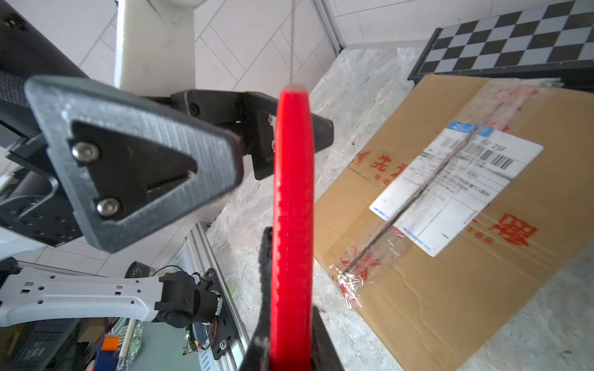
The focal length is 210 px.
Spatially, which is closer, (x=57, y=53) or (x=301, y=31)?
(x=57, y=53)

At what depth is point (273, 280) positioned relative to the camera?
0.193ft

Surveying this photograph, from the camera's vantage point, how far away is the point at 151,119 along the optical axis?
70 millimetres

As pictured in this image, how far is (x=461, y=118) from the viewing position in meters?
0.23

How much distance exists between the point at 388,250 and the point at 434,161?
0.335 feet

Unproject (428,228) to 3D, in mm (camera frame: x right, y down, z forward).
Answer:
(139, 26, 203)

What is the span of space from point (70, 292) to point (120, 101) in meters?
0.40

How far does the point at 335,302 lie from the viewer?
35.4cm

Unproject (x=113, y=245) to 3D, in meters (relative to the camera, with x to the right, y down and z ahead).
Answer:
(-0.077, 0.018, 0.093)

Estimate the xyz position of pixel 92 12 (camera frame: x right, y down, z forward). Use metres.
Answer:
(-0.380, -0.350, 0.414)

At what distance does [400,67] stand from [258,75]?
0.38 m

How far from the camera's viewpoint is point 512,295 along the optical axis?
6.19 inches

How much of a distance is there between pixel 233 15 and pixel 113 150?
619 mm

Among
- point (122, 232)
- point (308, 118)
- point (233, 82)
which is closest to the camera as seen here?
point (308, 118)

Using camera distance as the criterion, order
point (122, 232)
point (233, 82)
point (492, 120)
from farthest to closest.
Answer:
point (233, 82), point (492, 120), point (122, 232)

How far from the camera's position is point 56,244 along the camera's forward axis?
0.633 ft

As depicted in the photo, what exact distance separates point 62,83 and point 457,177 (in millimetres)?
282

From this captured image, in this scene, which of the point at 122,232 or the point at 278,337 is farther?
the point at 122,232

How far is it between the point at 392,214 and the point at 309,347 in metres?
0.20

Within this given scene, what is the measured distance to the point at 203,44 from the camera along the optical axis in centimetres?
53.0

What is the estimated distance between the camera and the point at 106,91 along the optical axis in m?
0.07

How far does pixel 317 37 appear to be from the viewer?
2.178 ft

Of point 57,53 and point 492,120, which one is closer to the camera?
point 57,53
